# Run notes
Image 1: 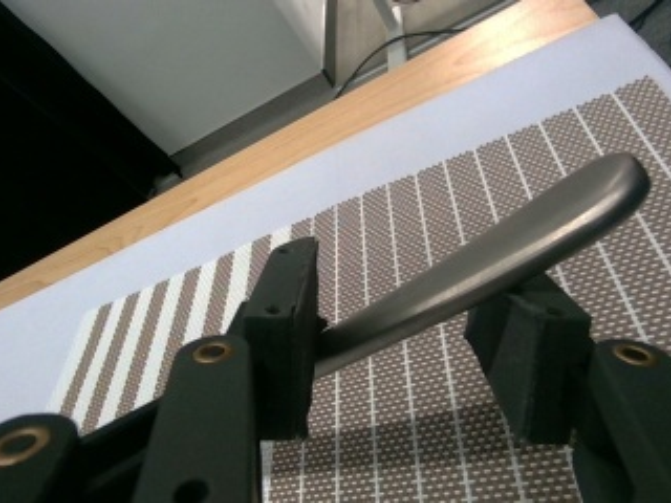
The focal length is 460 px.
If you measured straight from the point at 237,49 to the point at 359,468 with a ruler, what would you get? 1.70 m.
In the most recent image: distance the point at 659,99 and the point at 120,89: 1.88 m.
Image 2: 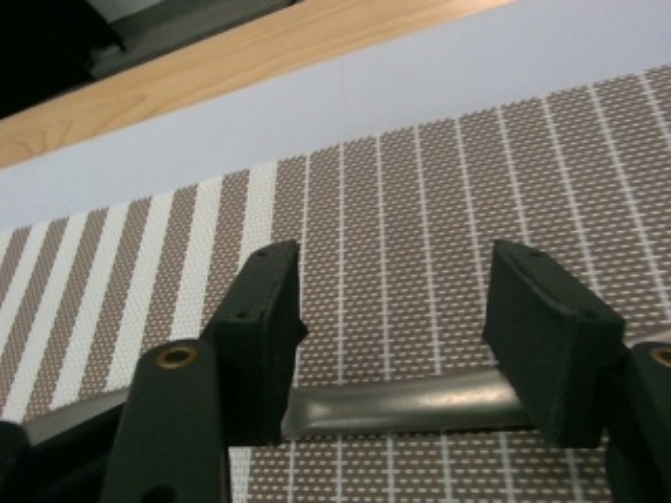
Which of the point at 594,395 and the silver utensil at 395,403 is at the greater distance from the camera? The silver utensil at 395,403.
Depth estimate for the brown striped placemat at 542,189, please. 0.12 m.
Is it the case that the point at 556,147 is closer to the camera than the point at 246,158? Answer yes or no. Yes.
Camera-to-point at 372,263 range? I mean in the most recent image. 0.13 m.
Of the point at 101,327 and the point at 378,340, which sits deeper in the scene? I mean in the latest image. The point at 101,327.
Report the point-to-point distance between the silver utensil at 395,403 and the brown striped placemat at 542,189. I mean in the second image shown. 0.07 m.
